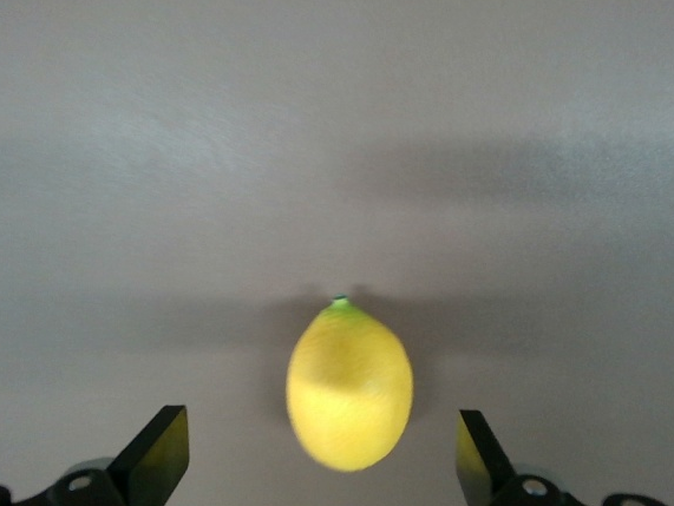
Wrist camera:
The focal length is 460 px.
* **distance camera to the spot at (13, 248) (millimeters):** 268
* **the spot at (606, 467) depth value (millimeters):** 280
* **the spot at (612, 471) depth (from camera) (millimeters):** 281
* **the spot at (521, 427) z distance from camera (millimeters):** 277
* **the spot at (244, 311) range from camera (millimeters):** 270
